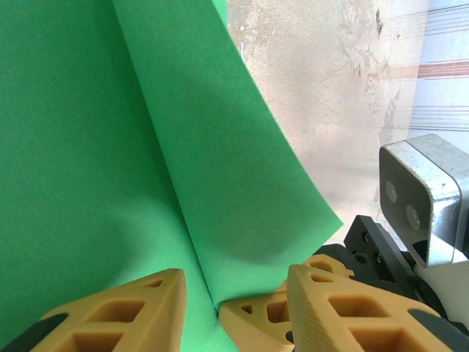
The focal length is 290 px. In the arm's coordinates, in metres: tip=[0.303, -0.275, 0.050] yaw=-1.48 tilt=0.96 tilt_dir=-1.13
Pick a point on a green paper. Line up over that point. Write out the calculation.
Green paper: pixel (238, 242)
Where the gripper would land: (167, 251)
Offset right in the image ~ 0.014 m
Offset up in the image ~ 0.006 m
Image right, in the arm's axes = (cos(yaw), sin(yaw)) = (cos(-1.48), sin(-1.48)) = (0.091, -0.996)
Image up, in the arm's axes = (-sin(yaw), cos(yaw)) = (0.996, 0.091)
Move = offset right * image right + offset up * image up = 0.014 * (0.091, -0.996) + 0.006 * (0.996, 0.091) = (0.007, -0.013) m
Goal = tip + move = (0.303, -0.275) + (0.007, -0.013) = (0.310, -0.288) m
Length of the move = sqrt(0.007**2 + (-0.013)**2) = 0.015 m
Lined up before the move (within 0.02 m)? 0.015 < 0.02, so yes
